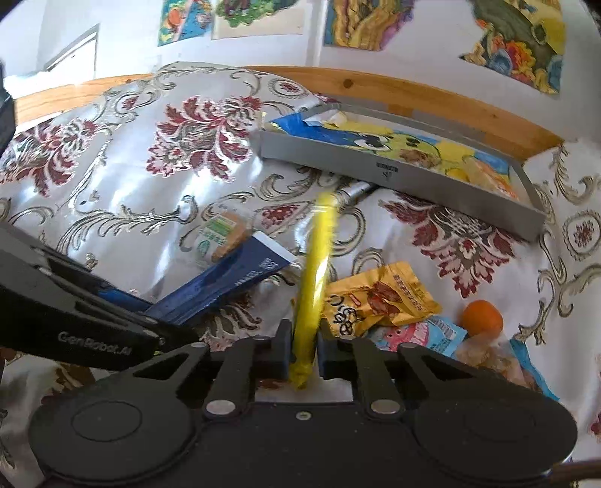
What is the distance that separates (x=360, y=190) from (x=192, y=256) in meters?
0.184

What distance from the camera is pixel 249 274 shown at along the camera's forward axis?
0.200 meters

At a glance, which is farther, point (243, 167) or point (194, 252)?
point (243, 167)

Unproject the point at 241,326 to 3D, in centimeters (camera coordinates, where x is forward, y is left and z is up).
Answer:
(19.5, 4.5, -4.8)

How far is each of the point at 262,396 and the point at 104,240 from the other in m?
0.214

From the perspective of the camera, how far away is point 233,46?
21.61 inches

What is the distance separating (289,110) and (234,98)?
0.089 meters

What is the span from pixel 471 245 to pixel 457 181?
65 millimetres

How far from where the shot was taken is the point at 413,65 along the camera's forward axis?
44.2cm

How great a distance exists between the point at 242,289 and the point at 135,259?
112 millimetres

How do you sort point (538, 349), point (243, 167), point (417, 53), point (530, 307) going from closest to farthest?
point (538, 349), point (530, 307), point (243, 167), point (417, 53)

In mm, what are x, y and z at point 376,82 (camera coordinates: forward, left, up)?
(437, -134, 329)

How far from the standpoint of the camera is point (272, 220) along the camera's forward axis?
25.8cm

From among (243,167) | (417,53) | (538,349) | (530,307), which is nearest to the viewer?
(538,349)

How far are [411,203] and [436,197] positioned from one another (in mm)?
27

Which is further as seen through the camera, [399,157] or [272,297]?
[399,157]

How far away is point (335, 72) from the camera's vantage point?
45.6 centimetres

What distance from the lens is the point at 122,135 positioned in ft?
0.887

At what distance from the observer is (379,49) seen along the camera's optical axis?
0.450 meters

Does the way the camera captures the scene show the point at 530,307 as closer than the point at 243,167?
Yes

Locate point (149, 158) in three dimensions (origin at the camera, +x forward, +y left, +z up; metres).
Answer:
(0.292, 0.189, 0.123)

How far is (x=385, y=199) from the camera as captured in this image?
10.86 inches

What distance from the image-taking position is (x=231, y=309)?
20.4cm
